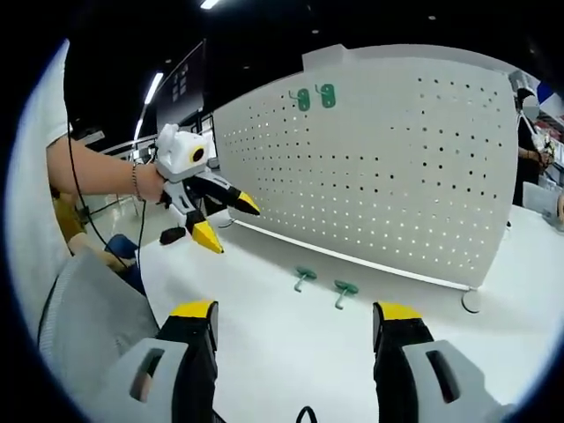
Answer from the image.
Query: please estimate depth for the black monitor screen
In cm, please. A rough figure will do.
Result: Approx. 61 centimetres
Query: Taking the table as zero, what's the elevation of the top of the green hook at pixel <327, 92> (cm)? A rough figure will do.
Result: Approx. 33 centimetres
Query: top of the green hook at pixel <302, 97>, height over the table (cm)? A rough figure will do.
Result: Approx. 33 centimetres
